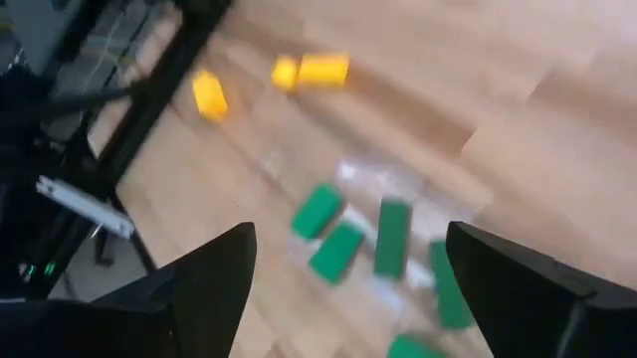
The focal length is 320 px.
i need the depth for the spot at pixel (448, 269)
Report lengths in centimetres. About 28 centimetres.
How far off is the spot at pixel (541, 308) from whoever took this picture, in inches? Estimated at 3 inches.
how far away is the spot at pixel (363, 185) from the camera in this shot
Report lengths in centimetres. About 35 centimetres from the camera.
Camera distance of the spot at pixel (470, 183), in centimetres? Estimated at 30 centimetres.
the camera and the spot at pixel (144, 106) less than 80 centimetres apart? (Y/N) Y
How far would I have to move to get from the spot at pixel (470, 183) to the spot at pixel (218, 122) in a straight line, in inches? Somewhere around 14 inches.
